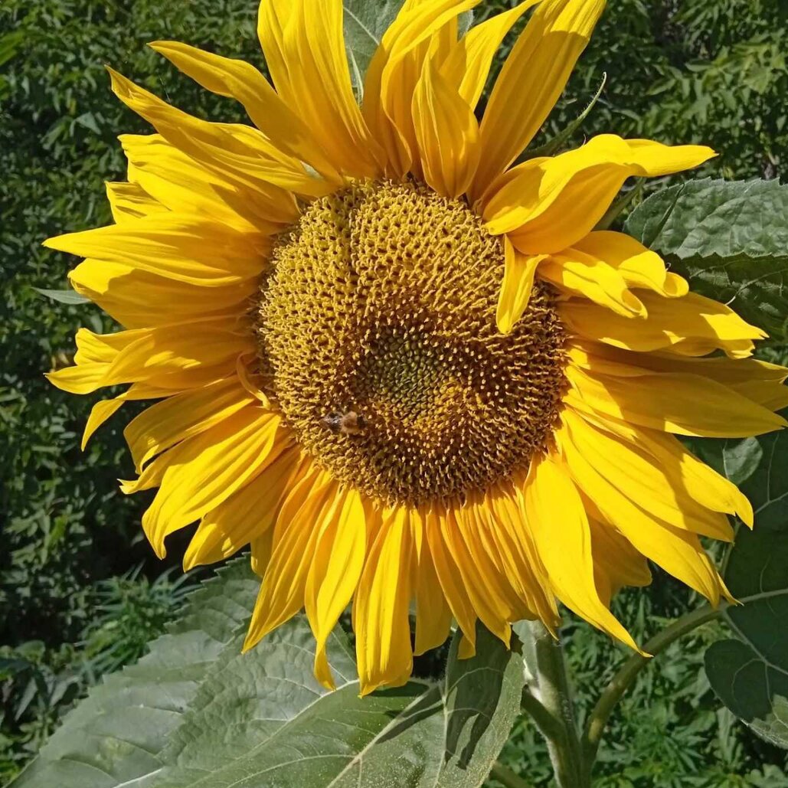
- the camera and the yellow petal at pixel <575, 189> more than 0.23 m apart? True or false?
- true
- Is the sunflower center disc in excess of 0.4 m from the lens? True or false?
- true
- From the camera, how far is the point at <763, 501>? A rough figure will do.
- about 0.62 m
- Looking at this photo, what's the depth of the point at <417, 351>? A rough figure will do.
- about 0.58 m
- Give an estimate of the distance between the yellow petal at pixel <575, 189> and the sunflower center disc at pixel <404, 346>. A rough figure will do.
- about 0.11 m
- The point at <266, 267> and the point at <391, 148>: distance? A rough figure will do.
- about 0.07 m
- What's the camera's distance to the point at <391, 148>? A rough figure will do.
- about 0.56 m
